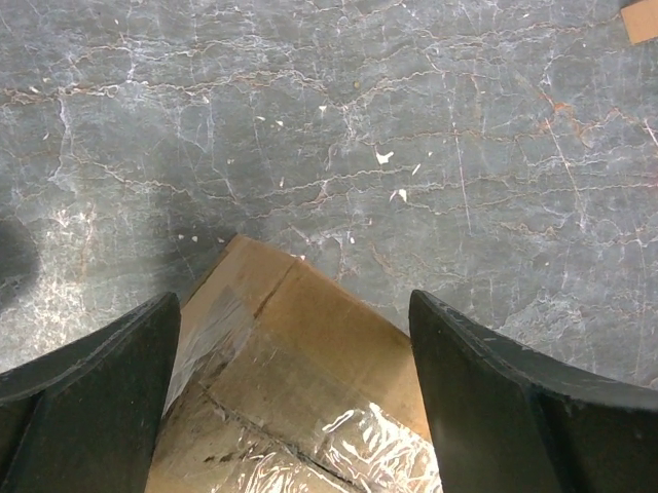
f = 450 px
<question>Who's closer to the camera, the spot at pixel 320,95 or the spot at pixel 160,403?</question>
<answer>The spot at pixel 160,403.</answer>
<question>Who's closer to the camera, the spot at pixel 186,34 or the spot at pixel 374,80?</question>
<answer>The spot at pixel 186,34.</answer>
<question>Who's closer to the camera, the spot at pixel 600,396 or the spot at pixel 84,67?</question>
<answer>The spot at pixel 600,396.</answer>
<question>Give me the range from the camera to the spot at pixel 296,422.</question>
<answer>135 millimetres.</answer>
